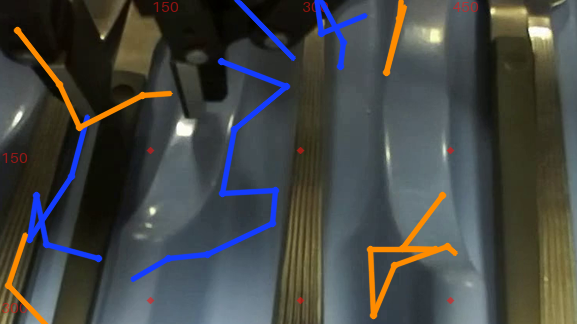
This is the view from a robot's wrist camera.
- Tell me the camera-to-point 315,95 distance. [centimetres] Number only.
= 17.7
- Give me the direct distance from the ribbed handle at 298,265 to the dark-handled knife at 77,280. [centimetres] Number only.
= 6.3
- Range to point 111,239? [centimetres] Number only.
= 15.5
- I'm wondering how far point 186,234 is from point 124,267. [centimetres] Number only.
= 2.0
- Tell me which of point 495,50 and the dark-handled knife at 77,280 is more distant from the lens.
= point 495,50
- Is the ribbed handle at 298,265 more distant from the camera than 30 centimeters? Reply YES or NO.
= NO.
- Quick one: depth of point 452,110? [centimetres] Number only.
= 17.6
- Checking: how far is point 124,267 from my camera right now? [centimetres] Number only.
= 15.2
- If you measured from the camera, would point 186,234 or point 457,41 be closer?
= point 186,234
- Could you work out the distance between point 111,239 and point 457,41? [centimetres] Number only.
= 13.2
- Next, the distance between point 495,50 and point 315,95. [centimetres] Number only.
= 6.1
